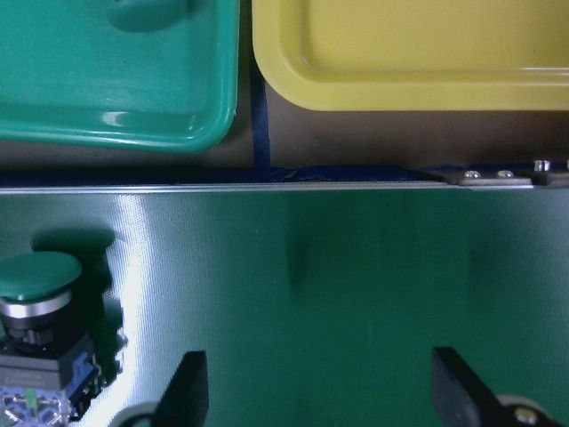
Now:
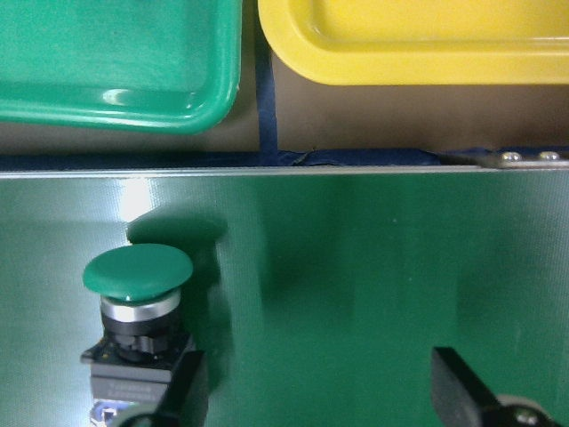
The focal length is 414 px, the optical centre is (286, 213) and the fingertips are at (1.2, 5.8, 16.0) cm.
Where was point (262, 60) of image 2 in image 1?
[257, 87]
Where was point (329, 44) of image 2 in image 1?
[316, 75]
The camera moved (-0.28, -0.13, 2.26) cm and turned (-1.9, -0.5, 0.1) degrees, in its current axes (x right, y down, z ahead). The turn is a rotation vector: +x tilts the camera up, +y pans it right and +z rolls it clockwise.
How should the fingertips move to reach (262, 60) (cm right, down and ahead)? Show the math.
Same point in image 1: (257, 87)
Lens distortion: small
Without the rotation = (257, 87) rotated by (1.9, 0.5, -0.1) degrees = (260, 72)
Shift in y = 72 - 60 = 12 px
Pixels from centre = 72 - 213 = -141 px
Depth = (focal length * move down - pixels from centre * move ahead) / shift = (414 * (-0.13) - (-141) * 2.26) / 12 = (-53.82 - (-318.66)) / 12 = 264.84 / 12 = 22.1 cm
Right of the camera = (x - centre x) * depth / focal length = (262 - 286) * 22.1 / 414 = -1.3 cm
Down from the camera = (y - centre y) * depth / focal length = (60 - 213) * 22.1 / 414 = -8.2 cm
From the fingertips = (right, down, depth) - fingertips = (-1.3, -8.2, 22.1) - (1.2, 5.8, 16.0) = (-2.5, -14.0, 6.1) cm
Would closing now pinch that exact spot? no
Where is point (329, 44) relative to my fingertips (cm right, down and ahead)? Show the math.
Same point in image 1: (316, 75)
Lens distortion: small
Without the rotation = (316, 75) rotated by (1.9, 0.5, -0.1) degrees = (320, 59)
Shift in y = 59 - 44 = 15 px
Pixels from centre = 59 - 213 = -154 px
Depth = (focal length * move down - pixels from centre * move ahead) / shift = (414 * (-0.13) - (-154) * 2.26) / 15 = (-53.82 - (-348.04)) / 15 = 294.22 / 15 = 19.6 cm
Right of the camera = (x - centre x) * depth / focal length = (329 - 286) * 19.6 / 414 = 2.0 cm
Down from the camera = (y - centre y) * depth / focal length = (44 - 213) * 19.6 / 414 = -8.0 cm
From the fingertips = (right, down, depth) - fingertips = (2.0, -8.0, 19.6) - (1.2, 5.8, 16.0) = (0.8, -13.8, 3.6) cm
Would closing now pinch that exact spot? no
